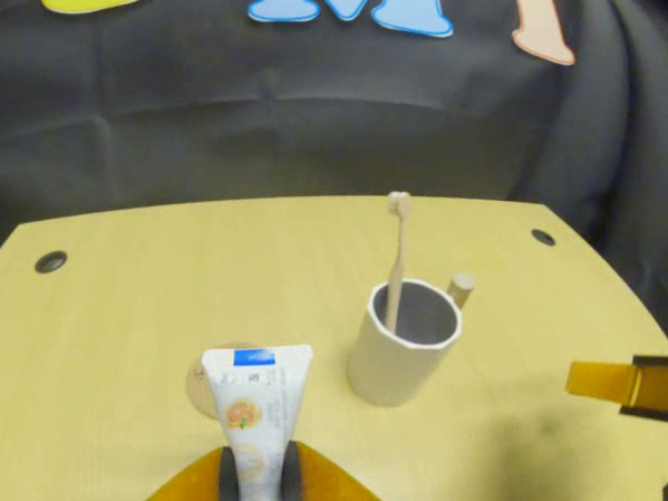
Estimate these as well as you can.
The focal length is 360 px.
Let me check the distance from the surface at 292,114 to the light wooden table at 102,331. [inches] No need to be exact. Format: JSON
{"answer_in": 21}
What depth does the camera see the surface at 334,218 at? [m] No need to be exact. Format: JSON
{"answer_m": 0.64}
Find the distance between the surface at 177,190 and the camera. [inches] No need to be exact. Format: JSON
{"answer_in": 27}
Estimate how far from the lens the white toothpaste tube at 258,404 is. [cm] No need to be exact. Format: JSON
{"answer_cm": 12}
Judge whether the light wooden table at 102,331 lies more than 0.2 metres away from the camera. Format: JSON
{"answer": true}
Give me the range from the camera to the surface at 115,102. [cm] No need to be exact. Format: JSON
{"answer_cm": 54}
